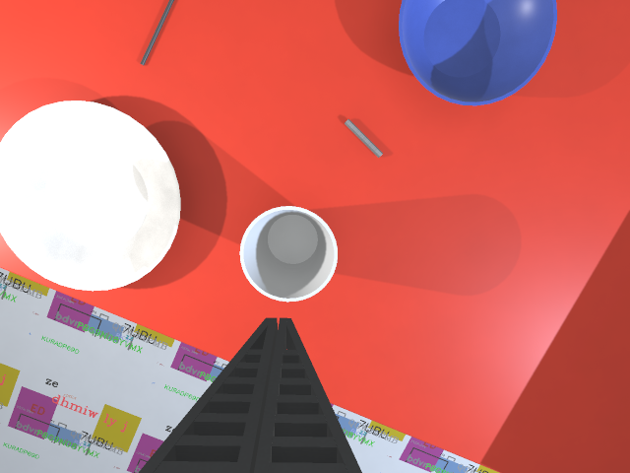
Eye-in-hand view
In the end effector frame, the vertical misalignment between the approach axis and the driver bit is 5.4 cm up.
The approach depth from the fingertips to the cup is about 25.0 cm.
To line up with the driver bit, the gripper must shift right.
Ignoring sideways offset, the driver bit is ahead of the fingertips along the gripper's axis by 26.3 cm.
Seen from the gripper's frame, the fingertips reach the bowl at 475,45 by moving 16.5 cm to the right, 13.7 cm up and 27.5 cm forward.
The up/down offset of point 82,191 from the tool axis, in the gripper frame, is 0.4 cm up.
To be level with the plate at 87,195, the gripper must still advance 25.7 cm.
